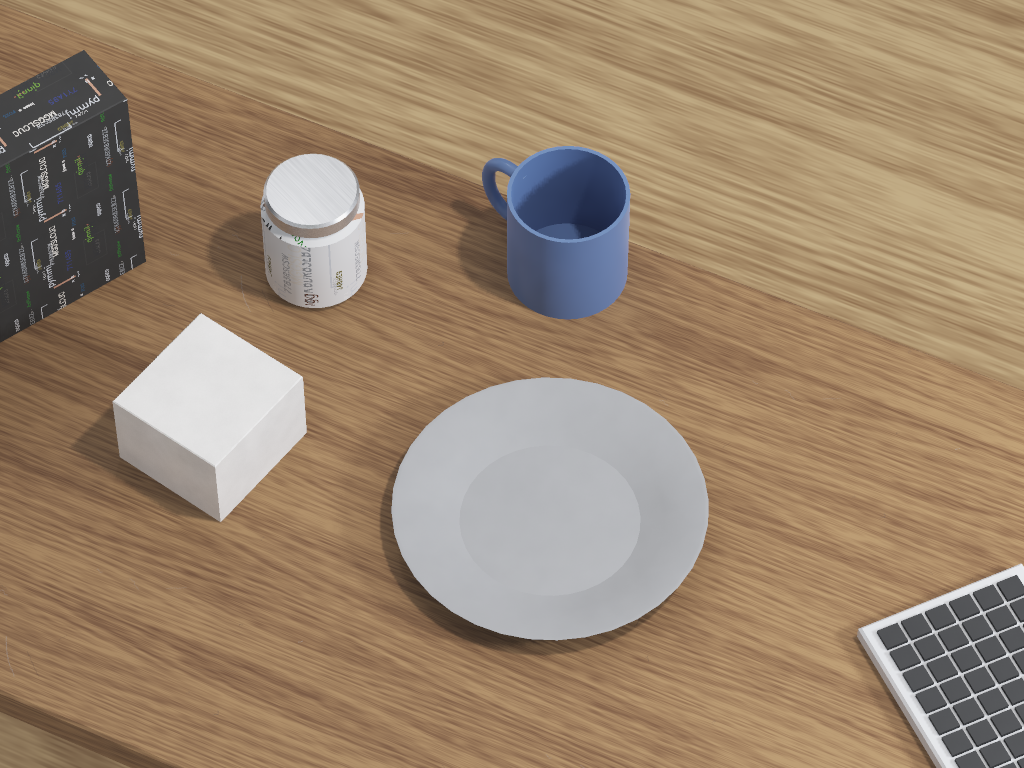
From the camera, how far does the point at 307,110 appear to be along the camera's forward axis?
4294 millimetres

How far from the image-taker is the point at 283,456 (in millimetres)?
3041

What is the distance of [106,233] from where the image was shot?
3089 millimetres

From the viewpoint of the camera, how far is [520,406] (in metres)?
3.050

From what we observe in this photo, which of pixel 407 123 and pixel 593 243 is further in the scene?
pixel 407 123

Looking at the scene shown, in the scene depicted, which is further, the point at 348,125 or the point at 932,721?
the point at 348,125

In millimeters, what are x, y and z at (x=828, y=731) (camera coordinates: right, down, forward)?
(218, 240, 2907)

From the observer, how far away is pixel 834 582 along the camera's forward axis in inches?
117.27

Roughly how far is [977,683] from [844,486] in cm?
19.6

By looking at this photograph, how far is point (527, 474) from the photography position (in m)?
3.028

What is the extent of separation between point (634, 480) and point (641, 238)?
119.4 cm

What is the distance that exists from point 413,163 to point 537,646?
1.453ft

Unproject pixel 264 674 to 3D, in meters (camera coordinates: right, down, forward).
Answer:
(-0.172, 0.202, 2.934)

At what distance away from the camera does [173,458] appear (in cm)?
298.5

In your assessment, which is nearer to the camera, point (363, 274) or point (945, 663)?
point (945, 663)

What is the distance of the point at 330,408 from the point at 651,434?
9.28 inches

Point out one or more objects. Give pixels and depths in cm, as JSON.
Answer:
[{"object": "jar", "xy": [314, 231], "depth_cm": 304.4}, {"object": "plate", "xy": [550, 508], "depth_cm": 301.1}]

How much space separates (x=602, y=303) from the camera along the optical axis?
10.210ft
